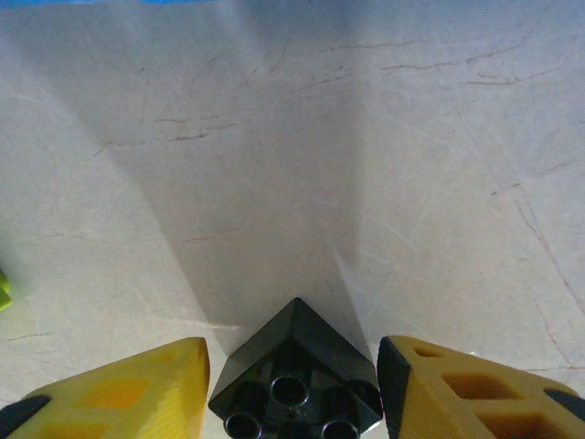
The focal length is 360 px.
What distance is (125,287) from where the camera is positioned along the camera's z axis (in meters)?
0.105

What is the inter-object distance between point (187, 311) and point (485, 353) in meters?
0.085

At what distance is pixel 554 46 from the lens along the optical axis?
0.251 feet

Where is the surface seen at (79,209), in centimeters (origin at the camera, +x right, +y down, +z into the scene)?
(-5.9, -0.3, 10.0)

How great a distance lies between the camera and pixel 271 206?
0.306ft

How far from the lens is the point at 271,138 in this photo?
0.089 meters

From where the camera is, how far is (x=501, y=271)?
0.091 m

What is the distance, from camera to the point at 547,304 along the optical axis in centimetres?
9.2

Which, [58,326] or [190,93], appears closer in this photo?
[190,93]

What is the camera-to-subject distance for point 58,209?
10.1 centimetres

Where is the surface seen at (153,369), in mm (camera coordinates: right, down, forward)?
(-27, 30, 73)

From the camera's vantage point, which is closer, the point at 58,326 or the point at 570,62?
the point at 570,62

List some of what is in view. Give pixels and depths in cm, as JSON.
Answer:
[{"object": "pale marbled tabletop", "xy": [366, 137], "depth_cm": 8.6}, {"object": "small black cube-like plastic brick", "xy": [294, 389], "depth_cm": 8.1}]

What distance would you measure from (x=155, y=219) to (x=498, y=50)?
3.64 inches

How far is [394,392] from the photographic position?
0.081 m

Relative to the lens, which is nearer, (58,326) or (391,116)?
(391,116)

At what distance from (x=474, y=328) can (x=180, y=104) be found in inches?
3.81

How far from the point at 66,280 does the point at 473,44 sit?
4.91 inches
